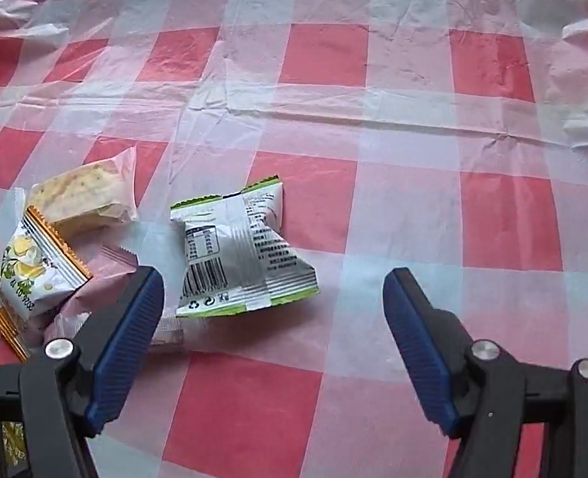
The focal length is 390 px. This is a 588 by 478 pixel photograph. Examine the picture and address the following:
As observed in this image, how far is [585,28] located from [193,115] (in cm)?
27.8

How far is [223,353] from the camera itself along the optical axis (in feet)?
0.526

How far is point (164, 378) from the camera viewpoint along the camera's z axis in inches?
6.15

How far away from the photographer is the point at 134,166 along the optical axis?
0.667 ft

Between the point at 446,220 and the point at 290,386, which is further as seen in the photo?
the point at 446,220

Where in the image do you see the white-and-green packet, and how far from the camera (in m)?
(237, 259), 0.153 m

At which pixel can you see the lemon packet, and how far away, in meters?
(35, 271), 0.151 meters

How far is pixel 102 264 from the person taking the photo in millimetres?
164

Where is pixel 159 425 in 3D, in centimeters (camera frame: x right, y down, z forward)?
(-5.5, 8.2, 14.6)

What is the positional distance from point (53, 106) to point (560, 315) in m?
0.358

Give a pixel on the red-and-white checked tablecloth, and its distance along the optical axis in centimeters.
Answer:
(395, 63), 22.1 centimeters

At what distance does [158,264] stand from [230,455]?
9.6cm

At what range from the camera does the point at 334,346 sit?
0.159 metres

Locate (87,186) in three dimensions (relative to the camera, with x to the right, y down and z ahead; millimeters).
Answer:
(-113, -25, 190)

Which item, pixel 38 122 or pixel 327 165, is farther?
pixel 38 122

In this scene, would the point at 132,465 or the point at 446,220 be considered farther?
the point at 446,220

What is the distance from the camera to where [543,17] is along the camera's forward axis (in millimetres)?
200

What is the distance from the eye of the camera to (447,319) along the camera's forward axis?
9.2 centimetres

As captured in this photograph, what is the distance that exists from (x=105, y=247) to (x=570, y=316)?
0.230m

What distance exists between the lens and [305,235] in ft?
0.604
